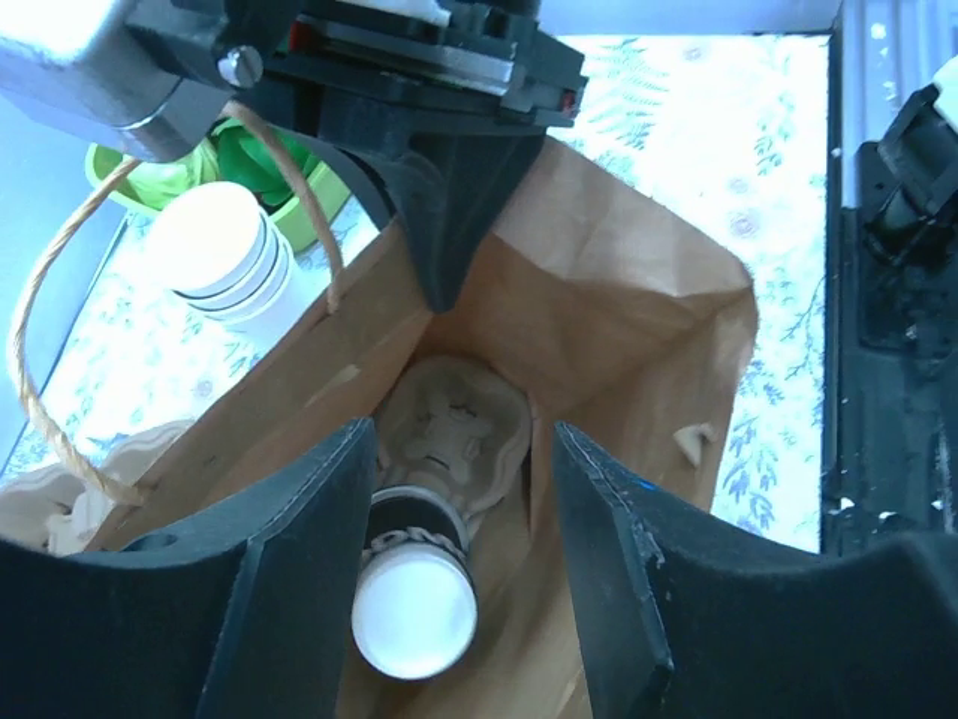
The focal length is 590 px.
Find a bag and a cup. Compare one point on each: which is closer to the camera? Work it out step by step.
Bag: at (600, 303), depth ≈ 25.4 cm
Cup: at (413, 605), depth ≈ 28.4 cm
Depths: 25.4 < 28.4
Closer to the camera: bag
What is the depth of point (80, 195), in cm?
62.6
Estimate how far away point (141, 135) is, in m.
0.094
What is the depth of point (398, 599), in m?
0.284
